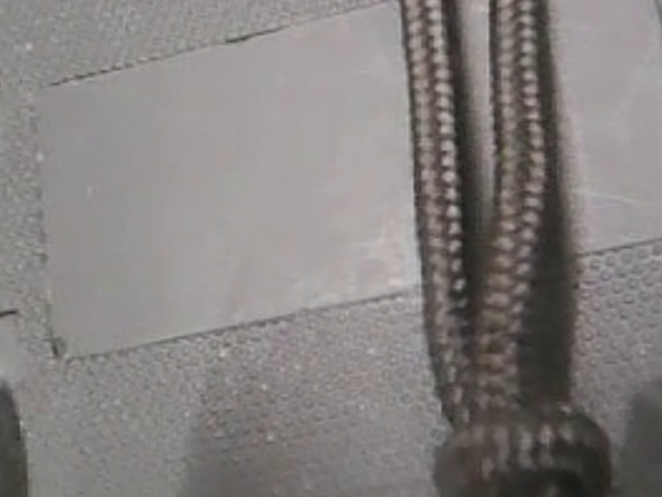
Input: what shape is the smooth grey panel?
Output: Rectangular
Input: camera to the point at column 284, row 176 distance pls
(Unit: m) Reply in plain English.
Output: In this image, the depth of the point at column 284, row 176 is roughly 0.164 m.
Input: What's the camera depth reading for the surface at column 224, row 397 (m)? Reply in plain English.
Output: Along the camera's viewing axis, the surface at column 224, row 397 is 0.160 m out.
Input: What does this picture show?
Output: A close-up of dark braided cord in front of a grey textured surface with a smooth flat panel on it.
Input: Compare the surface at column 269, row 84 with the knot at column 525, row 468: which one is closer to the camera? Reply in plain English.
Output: Between the surface at column 269, row 84 and the knot at column 525, row 468, the one closer to the camera is the knot at column 525, row 468.
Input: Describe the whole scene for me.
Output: Dark braided cord runs down the right half of the view in two doubled strands that come together at a thick bunched part at the bottom. Behind it is a grey textured surface with a smooth, lighter grey panel set at a slight tilt. The image is somewhat blurry and mostly grey and brown.
